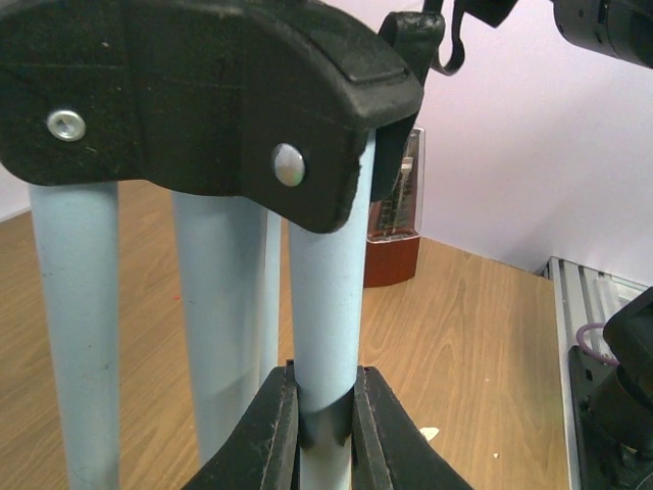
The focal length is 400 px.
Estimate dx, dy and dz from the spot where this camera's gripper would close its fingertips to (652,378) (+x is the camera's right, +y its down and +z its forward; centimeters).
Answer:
(25.2, 6.5, 21.0)

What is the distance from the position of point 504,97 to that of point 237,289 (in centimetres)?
57.7

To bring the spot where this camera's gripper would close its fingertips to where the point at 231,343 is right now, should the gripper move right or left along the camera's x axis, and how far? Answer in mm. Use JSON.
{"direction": "left", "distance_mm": 24}

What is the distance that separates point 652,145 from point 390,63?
2.052ft

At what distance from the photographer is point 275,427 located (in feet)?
0.210

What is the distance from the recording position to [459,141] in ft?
1.988

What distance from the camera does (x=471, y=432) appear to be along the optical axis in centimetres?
36.9

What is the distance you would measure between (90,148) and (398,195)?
1.409ft

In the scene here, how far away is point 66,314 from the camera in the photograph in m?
0.083

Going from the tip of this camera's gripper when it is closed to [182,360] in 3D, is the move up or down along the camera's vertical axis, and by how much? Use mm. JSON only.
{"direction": "down", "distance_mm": 74}

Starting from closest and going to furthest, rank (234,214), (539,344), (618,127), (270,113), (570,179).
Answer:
(270,113)
(234,214)
(539,344)
(618,127)
(570,179)

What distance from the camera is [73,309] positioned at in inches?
3.27

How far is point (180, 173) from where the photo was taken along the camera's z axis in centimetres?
7.6

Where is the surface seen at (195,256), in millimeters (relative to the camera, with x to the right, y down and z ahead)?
(-29, 2, 90)

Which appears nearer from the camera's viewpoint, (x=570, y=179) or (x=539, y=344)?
(x=539, y=344)

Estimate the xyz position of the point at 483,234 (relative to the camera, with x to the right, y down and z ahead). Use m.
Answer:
(0.264, -0.025, 0.666)

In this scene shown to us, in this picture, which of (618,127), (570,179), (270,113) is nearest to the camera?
(270,113)

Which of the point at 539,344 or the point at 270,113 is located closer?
the point at 270,113

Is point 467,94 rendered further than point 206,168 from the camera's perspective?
Yes

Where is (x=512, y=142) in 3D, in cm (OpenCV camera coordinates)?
(27.3, -15.5, 57.9)

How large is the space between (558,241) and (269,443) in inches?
26.80

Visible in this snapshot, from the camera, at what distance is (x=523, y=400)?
15.97 inches

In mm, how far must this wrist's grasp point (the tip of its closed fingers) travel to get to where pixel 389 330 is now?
378

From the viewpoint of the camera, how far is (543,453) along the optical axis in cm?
36.1

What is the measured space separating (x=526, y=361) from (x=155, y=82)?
1.601 ft

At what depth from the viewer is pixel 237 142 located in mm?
73

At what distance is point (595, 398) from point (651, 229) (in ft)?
1.072
